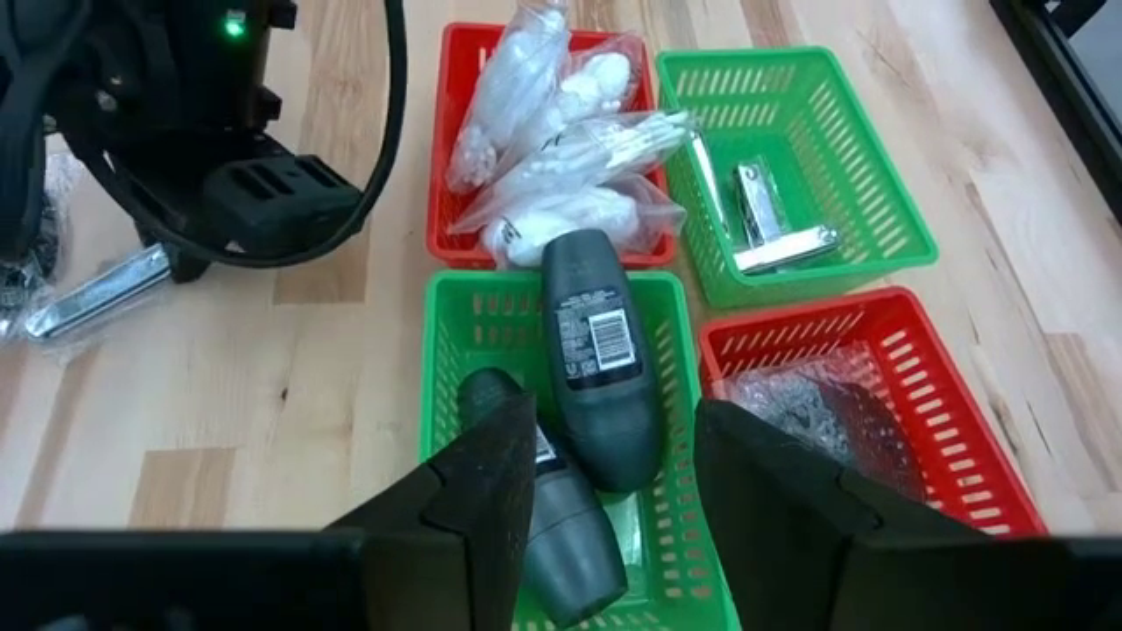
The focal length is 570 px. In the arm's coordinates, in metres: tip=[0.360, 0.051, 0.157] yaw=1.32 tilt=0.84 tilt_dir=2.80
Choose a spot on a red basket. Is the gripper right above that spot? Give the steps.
Red basket: pixel (468, 37)
Spot straight below the gripper: (552, 517)
Error right in the image ~ -0.052 m
Error up in the image ~ 0.253 m
Image right, in the arm's axes = (cos(yaw), sin(yaw)) = (cos(1.32), sin(1.32)) = (0.248, 0.969)
Image up, in the arm's axes = (-sin(yaw), cos(yaw)) = (-0.969, 0.248)
Move = error right * image right + error up * image up = -0.052 * (0.248, 0.969) + 0.253 * (-0.969, 0.248) = (-0.258, 0.012) m
New position = tip + move = (0.360, 0.051) + (-0.258, 0.012) = (0.102, 0.063) m
Distance to move = sqrt((-0.258)**2 + 0.012**2) = 0.258 m
Lined up (within 0.02 m)? 0.258 >= 0.02, so no
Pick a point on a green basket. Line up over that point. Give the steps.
Green basket: pixel (768, 99)
Spot straight below the gripper: (552, 517)
Error right in the image ~ 0.136 m
Error up in the image ~ 0.258 m
Image right, in the arm's axes = (cos(yaw), sin(yaw)) = (cos(1.32), sin(1.32)) = (0.248, 0.969)
Image up, in the arm's axes = (-sin(yaw), cos(yaw)) = (-0.969, 0.248)
Move = error right * image right + error up * image up = 0.136 * (0.248, 0.969) + 0.258 * (-0.969, 0.248) = (-0.216, 0.196) m
New position = tip + move = (0.360, 0.051) + (-0.216, 0.196) = (0.144, 0.247) m
Distance to move = sqrt((-0.216)**2 + 0.196**2) = 0.292 m
Lined up before the move (within 0.02 m)? 0.292 >= 0.02, so no
